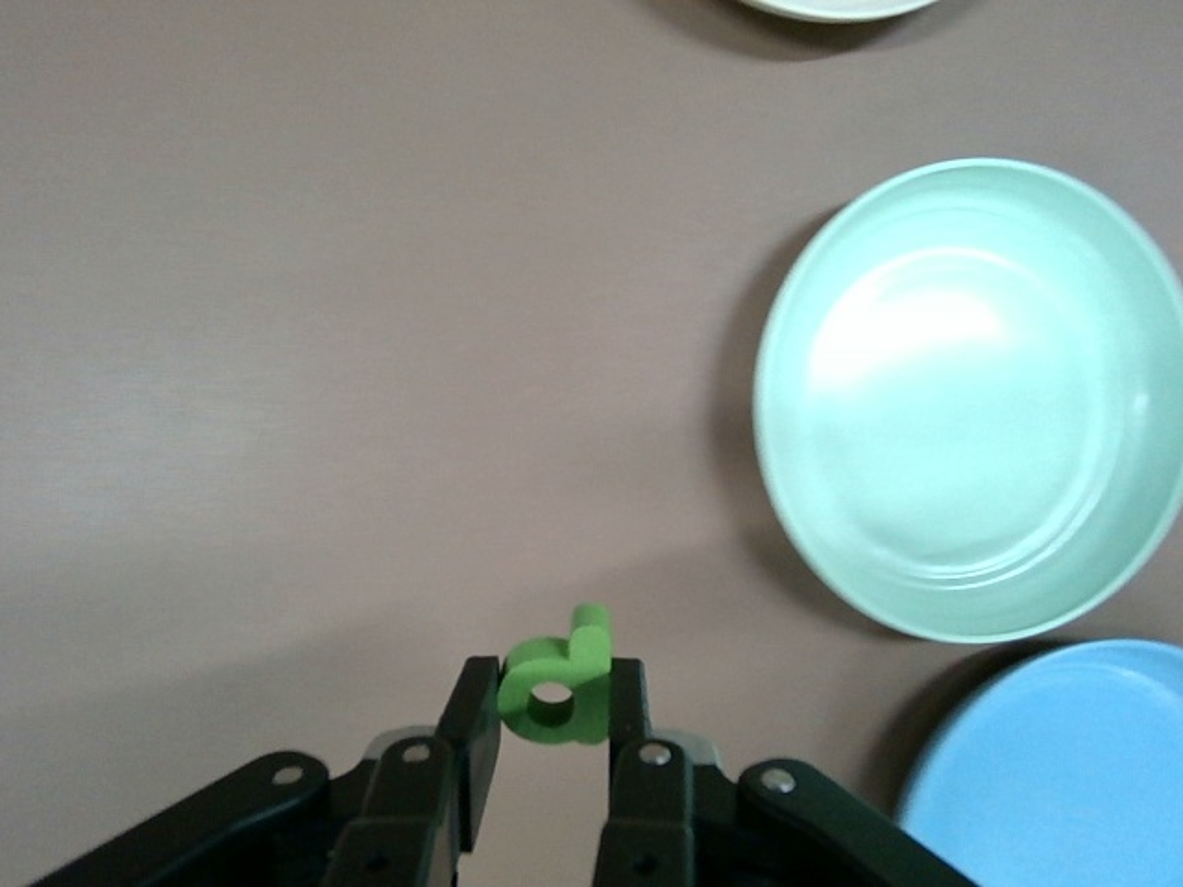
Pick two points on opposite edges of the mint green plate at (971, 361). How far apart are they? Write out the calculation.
Real span ≈ 19.7 cm
Edge pixels: (968, 159), (968, 642)
Apparent span = 642 − 159 = 483 px
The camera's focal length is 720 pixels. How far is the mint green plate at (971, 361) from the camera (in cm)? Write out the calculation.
Depth = focal length × real span / apparent span = 720 × 19.7 / 483 = 29.4 cm
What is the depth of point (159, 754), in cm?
27.9
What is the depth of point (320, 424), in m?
0.28
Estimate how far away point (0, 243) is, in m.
0.27
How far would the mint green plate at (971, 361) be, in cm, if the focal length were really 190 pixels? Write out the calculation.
Depth = focal length × real span / apparent span = 190 × 19.7 / 483 = 7.7 cm
